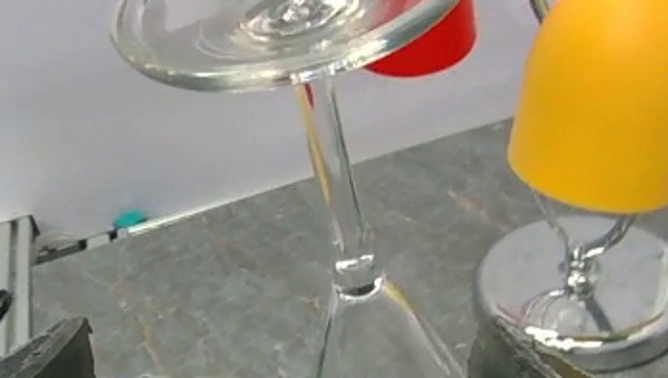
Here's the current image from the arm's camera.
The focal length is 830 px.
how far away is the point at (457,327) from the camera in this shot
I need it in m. 0.578
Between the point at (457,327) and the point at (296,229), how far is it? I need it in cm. 18.7
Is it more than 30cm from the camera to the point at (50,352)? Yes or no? no
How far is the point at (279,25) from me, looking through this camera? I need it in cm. 15.2
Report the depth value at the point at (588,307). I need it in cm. 54.8
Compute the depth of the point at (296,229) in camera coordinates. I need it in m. 0.710
